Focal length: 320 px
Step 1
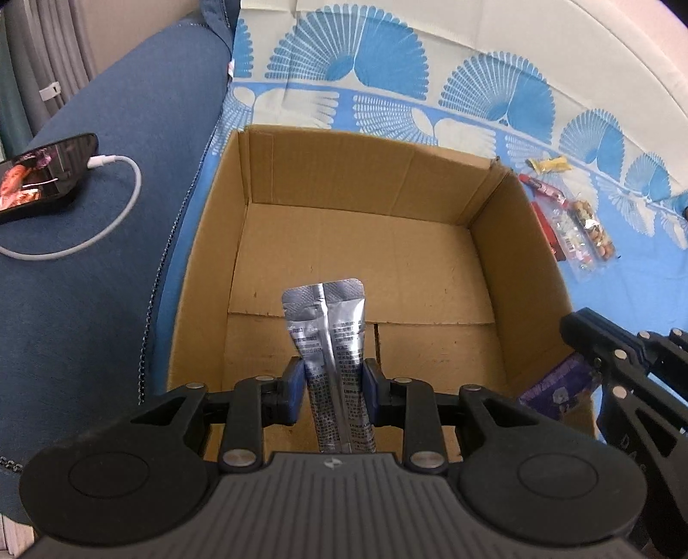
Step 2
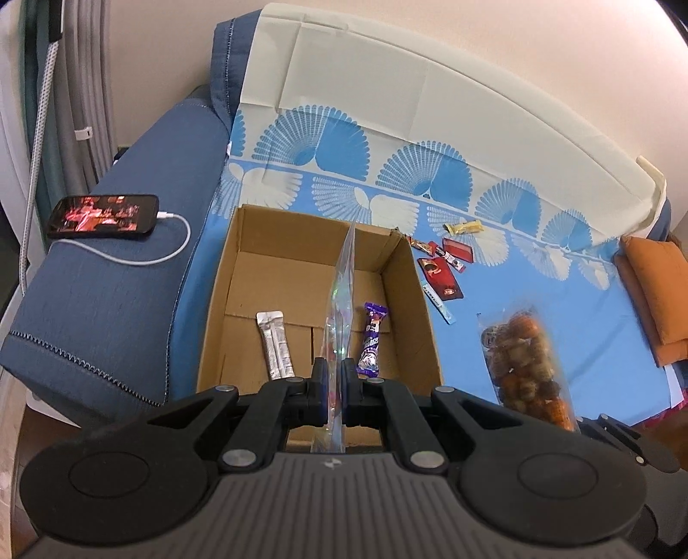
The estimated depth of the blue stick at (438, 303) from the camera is 615 millimeters.
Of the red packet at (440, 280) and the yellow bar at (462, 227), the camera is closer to the red packet.
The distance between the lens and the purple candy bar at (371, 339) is 465 millimeters.
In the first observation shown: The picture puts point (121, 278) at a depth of 201 millimeters.
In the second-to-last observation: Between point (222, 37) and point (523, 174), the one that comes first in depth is point (222, 37).
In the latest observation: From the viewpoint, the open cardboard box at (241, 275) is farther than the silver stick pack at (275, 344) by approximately 72 millimeters.
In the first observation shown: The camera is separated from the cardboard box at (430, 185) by 311 millimeters.
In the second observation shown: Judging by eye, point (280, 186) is 677 millimeters from the camera.
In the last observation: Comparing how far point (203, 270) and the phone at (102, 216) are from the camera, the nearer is the phone at (102, 216).
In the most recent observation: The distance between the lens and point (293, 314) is 489 millimeters.
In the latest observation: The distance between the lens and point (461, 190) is 773 millimeters.
